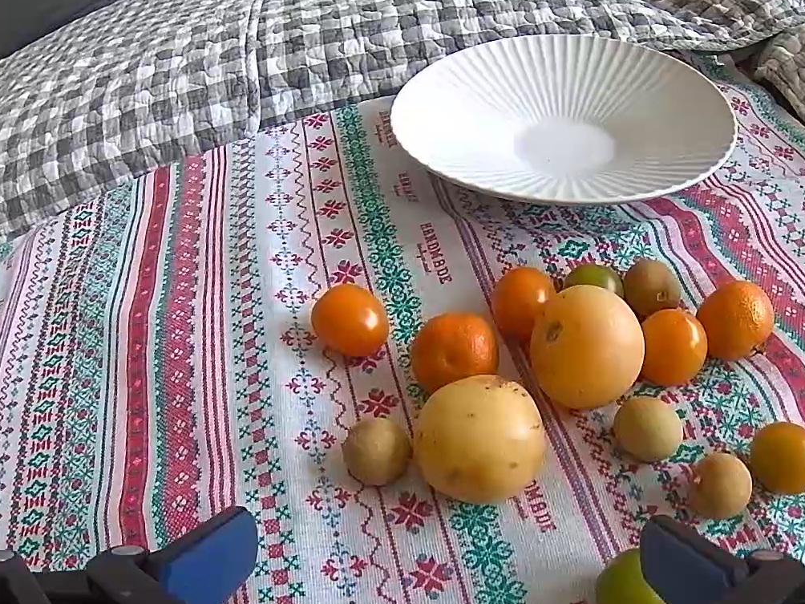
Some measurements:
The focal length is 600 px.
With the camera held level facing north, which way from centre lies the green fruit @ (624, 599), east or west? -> east
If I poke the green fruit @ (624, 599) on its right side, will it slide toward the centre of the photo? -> yes
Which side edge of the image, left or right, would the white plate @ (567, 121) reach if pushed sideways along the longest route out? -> left
